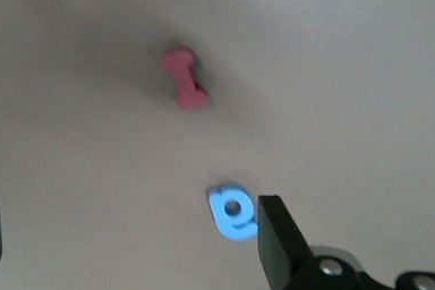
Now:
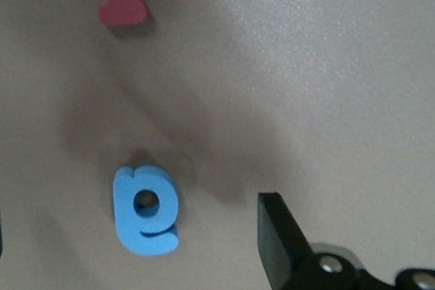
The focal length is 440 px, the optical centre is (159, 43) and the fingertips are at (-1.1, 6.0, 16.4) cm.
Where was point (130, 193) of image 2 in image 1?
[221, 203]
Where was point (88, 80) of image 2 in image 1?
[179, 140]
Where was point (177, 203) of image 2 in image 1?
[252, 205]
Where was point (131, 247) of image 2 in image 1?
[226, 235]
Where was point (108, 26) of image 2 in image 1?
[184, 110]
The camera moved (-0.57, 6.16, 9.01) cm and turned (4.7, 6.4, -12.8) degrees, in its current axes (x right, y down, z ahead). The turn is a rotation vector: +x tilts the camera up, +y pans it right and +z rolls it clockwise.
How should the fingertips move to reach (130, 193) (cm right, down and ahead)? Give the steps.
In image 1: (221, 203)
Lens distortion: small
Without the rotation = (221, 203) rotated by (-4.7, -6.4, 12.8) degrees = (131, 249)
Parallax in y = 249 - 193 = 56 px
Pixels from centre = 249 - 43 = 206 px
Depth = (focal length × move down - pixels from centre × move ahead) / parallax = (440 × 6.16 - 206 × 9.01) / 56 = (2710.4 - 1856.06) / 56 = 854.34 / 56 = 15.3 cm
Right of the camera = (x - centre x) × depth / focal length = (130 - 159) × 15.3 / 440 = -1.0 cm
Down from the camera = (y - centre y) × depth / focal length = (193 - 43) × 15.3 / 440 = 5.2 cm
From the fingertips = (right, down, depth) - fingertips = (-1.0, 5.2, 15.3) - (-1.1, 6.0, 16.4) = (0.1, -0.8, -1.1) cm
Between the fingers? yes
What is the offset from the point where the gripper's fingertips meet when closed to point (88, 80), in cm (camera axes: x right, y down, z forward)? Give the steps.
In image 1: (179, 140)
Lens distortion: small
Without the rotation = (179, 140) rotated by (-4.7, -6.4, 12.8) degrees = (103, 175)
Parallax in y = 175 - 80 = 95 px
Pixels from centre = 175 - 43 = 132 px
Depth = (focal length × move down - pixels from centre × move ahead) / parallax = (440 × 6.16 - 132 × 9.01) / 95 = (2710.4 - 1189.32) / 95 = 1521.08 / 95 = 16.0 cm
Right of the camera = (x - centre x) × depth / focal length = (88 - 159) × 16.0 / 440 = -2.6 cm
Down from the camera = (y - centre y) × depth / focal length = (80 - 43) × 16.0 / 440 = 1.3 cm
From the fingertips = (right, down, depth) - fingertips = (-2.6, 1.3, 16.0) - (-1.1, 6.0, 16.4) = (-1.5, -4.7, -0.4) cm
Between the fingers? no
